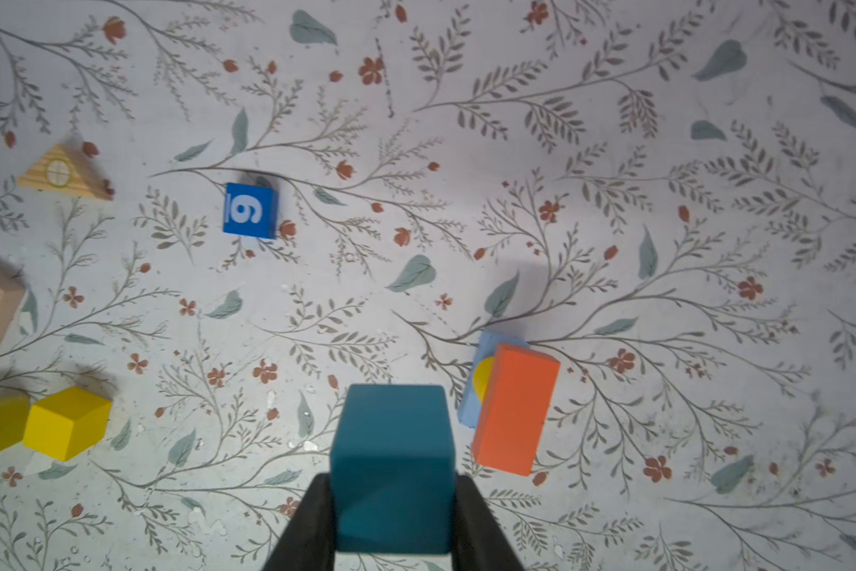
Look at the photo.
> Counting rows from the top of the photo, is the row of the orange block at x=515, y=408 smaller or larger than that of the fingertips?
The row number is smaller for the orange block at x=515, y=408.
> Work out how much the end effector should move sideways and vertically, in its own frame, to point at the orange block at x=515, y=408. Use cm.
Go 6.4 centimetres right and 4.3 centimetres down.
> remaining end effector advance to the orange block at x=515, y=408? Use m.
0.075 metres more.
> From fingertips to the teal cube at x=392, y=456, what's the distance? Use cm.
Approximately 1.9 centimetres.
